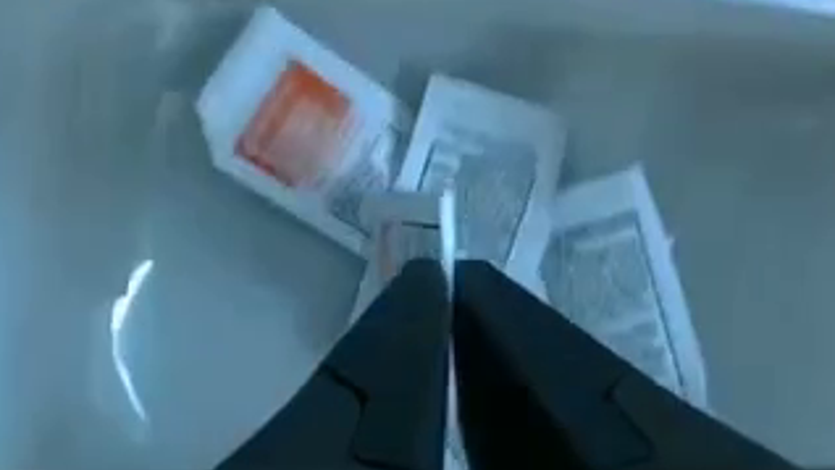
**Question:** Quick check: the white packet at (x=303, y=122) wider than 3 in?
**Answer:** No.

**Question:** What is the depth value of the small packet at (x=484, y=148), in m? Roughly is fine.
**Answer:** About 0.17 m from the camera.

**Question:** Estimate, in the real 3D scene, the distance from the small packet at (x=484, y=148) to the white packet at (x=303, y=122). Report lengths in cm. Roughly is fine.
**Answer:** 4 cm

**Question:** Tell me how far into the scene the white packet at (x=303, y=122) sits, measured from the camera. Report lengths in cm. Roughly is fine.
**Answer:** Approximately 17 cm.

